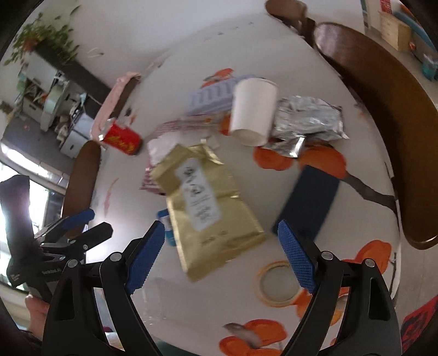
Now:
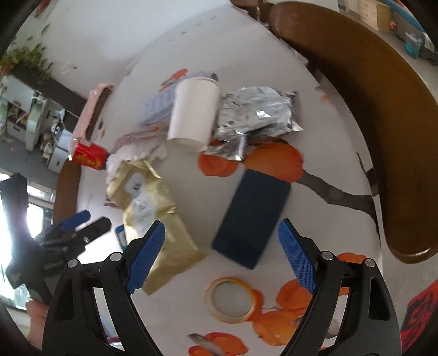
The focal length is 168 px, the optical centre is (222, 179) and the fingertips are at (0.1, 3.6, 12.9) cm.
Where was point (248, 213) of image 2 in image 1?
[306, 202]
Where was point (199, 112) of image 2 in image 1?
[262, 109]
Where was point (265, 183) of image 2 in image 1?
[319, 178]
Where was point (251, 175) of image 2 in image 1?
[310, 170]
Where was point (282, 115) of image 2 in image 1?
[334, 124]
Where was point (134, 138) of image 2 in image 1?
[179, 126]
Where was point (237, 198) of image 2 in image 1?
[298, 188]
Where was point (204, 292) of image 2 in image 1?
[255, 277]
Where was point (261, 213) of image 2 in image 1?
[317, 202]
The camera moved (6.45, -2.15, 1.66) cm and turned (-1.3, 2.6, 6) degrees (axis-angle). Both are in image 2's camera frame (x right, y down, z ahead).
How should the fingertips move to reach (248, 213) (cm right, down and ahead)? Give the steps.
Same point in image 1: (306, 202)
Lens distortion: too large to triangulate
Estimated depth ≈ 16.7 cm
Right of the camera = (x - centre x) × depth / focal length = (248 - 222) × 16.7 / 168 = 2.6 cm
Down from the camera = (y - centre y) × depth / focal length = (213 - 179) × 16.7 / 168 = 3.4 cm
Offset = (right, down, depth) - fingertips = (2.6, 3.4, 16.7) - (0.1, 3.6, 12.9) = (2.5, -0.2, 3.8) cm
Between the fingers? no
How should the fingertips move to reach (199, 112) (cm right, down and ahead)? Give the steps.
Same point in image 1: (262, 109)
Lens distortion: too large to triangulate
Estimated depth ≈ 19.6 cm
Right of the camera ≈ -2.9 cm
Down from the camera ≈ -8.4 cm
Offset = (right, down, depth) - fingertips = (-2.9, -8.4, 19.6) - (0.1, 3.6, 12.9) = (-3.0, -12.0, 6.7) cm
Between the fingers? no
